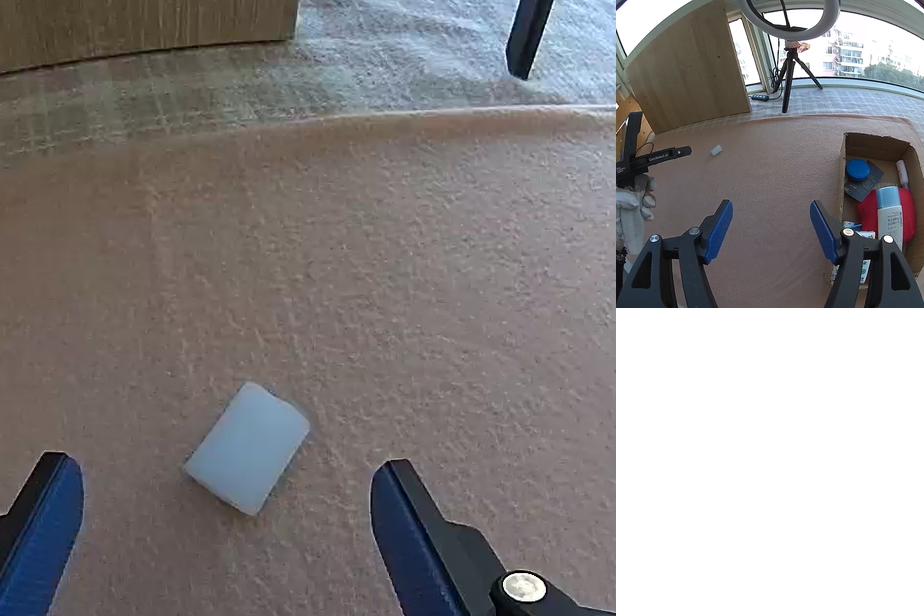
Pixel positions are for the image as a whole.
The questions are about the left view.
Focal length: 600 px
Query: Compared to 4 cm, is the small white block seen at (246, 459) wider?
(A) Yes
(B) No
Result: B
Query: Estimate the distance from the camera to the small white block seen at (246, 459).
(A) 10.8 cm
(B) 15.4 cm
Result: B
